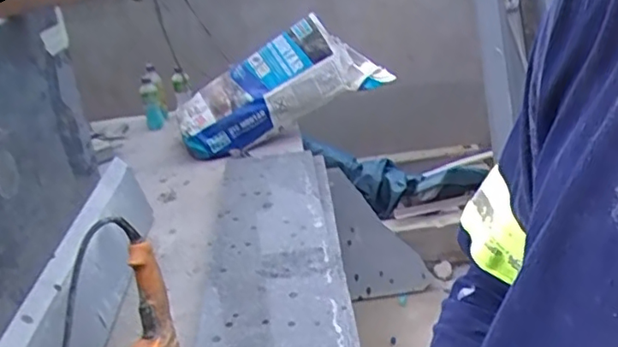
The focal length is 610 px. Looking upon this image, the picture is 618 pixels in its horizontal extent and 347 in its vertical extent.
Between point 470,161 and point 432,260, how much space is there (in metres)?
0.41

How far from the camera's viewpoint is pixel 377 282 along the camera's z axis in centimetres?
204.4

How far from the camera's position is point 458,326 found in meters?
0.39

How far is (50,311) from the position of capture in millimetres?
827

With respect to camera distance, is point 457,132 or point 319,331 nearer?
point 319,331

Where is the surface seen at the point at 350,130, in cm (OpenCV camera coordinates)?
(14.3, -14.9, 208.7)

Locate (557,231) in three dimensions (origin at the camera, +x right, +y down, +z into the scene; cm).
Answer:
(9.7, 2.3, 23.6)

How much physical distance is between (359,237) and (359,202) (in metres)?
0.12

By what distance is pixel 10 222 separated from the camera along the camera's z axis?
0.82m

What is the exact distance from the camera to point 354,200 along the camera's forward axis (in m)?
2.08

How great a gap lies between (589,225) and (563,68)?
8.4cm

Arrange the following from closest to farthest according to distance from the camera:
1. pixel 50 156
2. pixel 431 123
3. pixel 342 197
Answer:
pixel 50 156 < pixel 342 197 < pixel 431 123

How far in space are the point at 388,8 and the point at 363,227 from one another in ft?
2.48

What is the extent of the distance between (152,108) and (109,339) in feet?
2.99

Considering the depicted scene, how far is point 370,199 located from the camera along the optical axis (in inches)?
83.31

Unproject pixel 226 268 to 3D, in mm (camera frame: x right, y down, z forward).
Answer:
(-138, 160, 1019)

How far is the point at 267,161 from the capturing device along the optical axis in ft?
4.59

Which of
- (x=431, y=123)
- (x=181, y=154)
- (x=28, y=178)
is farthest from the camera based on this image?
(x=431, y=123)

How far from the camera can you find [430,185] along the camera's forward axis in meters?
2.14

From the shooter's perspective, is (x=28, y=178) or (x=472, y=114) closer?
(x=28, y=178)

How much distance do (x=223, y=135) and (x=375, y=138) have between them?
0.80m

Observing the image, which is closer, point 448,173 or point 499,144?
point 499,144

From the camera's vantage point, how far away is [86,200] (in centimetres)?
104.0
